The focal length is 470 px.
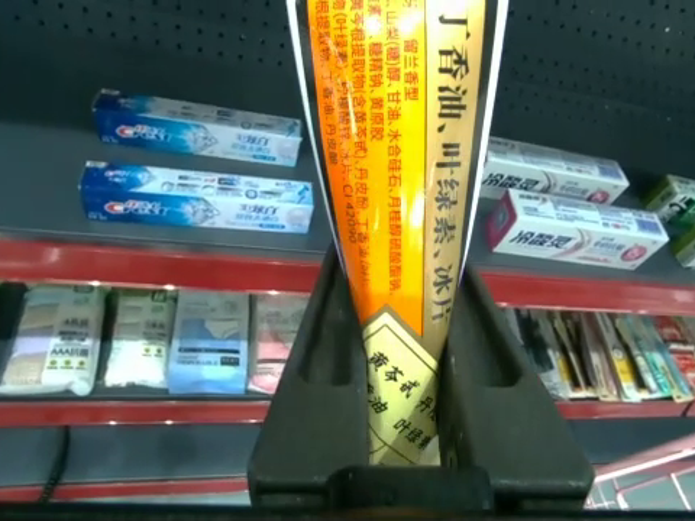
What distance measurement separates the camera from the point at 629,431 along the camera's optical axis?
4.556 ft

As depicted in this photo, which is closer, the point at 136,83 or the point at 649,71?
the point at 136,83

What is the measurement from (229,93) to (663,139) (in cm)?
68.8

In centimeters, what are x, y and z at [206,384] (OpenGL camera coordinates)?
(-22.0, -19.5, -74.9)

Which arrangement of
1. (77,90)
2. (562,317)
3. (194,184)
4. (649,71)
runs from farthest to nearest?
(562,317) → (649,71) → (77,90) → (194,184)

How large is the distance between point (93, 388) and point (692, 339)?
1.249 m

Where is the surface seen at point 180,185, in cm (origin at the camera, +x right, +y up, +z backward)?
(-14.6, 6.5, -42.2)

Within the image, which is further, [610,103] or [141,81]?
[610,103]

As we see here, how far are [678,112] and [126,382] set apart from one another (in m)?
0.959

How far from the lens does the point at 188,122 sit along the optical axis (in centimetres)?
47.5

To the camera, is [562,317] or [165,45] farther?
[562,317]

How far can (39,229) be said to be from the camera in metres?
0.408

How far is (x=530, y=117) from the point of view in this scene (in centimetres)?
71.3

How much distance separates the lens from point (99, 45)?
57.4 cm

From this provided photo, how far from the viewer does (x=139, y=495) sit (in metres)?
1.031

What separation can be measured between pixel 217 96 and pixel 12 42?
0.230 metres

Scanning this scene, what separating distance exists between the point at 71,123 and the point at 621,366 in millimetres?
1035

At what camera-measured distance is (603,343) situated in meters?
0.996

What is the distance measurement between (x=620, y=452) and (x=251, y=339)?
1146 mm

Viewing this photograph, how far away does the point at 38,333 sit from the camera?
29.05 inches

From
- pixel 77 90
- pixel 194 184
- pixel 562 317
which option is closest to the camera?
pixel 194 184

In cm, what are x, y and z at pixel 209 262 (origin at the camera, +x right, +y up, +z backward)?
(-12.5, -0.3, -43.5)

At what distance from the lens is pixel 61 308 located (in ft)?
2.512
